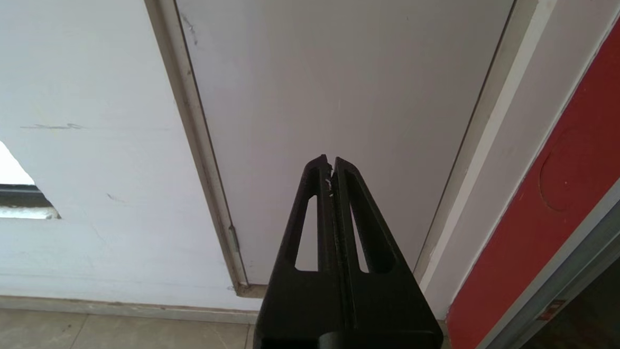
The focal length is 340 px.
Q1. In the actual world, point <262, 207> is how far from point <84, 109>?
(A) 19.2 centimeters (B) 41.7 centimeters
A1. (B) 41.7 centimeters

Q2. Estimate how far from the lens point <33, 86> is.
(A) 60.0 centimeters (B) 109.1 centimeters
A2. (A) 60.0 centimeters

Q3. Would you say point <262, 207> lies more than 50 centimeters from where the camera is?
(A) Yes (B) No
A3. (A) Yes

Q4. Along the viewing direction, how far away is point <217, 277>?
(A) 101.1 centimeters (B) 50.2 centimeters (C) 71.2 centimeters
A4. (A) 101.1 centimeters

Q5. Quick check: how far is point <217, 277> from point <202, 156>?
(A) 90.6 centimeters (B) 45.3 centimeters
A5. (B) 45.3 centimeters

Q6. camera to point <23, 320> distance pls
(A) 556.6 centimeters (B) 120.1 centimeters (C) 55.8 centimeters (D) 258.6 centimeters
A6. (B) 120.1 centimeters

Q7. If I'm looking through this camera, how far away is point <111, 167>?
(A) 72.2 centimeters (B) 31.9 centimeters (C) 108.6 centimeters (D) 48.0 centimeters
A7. (A) 72.2 centimeters

